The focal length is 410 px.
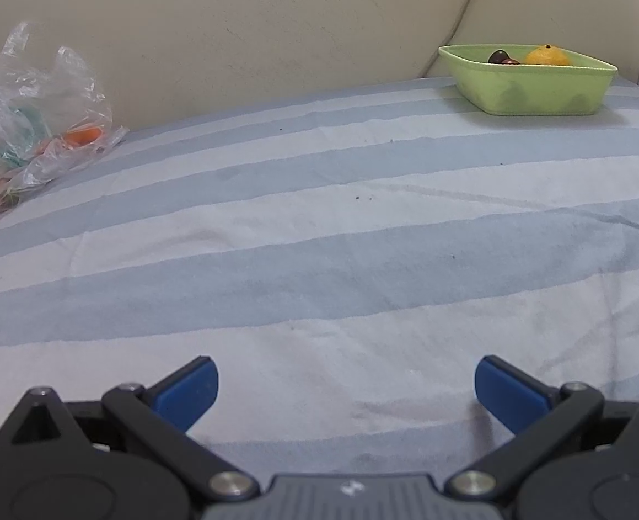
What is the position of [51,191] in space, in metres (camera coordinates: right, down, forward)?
(-0.325, -0.083, 0.415)

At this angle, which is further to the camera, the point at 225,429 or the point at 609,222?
the point at 609,222

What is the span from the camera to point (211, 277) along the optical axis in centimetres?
23.0

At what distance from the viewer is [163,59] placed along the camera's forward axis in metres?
0.494

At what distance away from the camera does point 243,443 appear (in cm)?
14.9

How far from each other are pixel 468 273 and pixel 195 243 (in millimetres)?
169

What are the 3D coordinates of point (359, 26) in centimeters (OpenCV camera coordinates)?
(4.8, -31.4, 49.0)

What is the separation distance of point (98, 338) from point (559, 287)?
0.247 metres

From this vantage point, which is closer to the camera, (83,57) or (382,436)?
(382,436)

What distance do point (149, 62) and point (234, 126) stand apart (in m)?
0.192

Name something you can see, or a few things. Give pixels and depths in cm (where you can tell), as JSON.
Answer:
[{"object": "striped bedsheet", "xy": [342, 244], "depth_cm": 23.3}, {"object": "light green plastic basin", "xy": [530, 86], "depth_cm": 32.5}, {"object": "crumpled clear plastic bag", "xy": [38, 105]}, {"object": "orange fruit", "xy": [547, 54], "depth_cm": 35.6}]

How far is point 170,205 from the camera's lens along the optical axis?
31.1 cm

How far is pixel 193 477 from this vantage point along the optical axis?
6.2 cm

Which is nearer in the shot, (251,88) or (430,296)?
(430,296)

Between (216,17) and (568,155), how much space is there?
0.455m

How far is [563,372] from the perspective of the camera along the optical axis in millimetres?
145

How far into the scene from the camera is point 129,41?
0.470m

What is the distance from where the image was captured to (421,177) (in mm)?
279
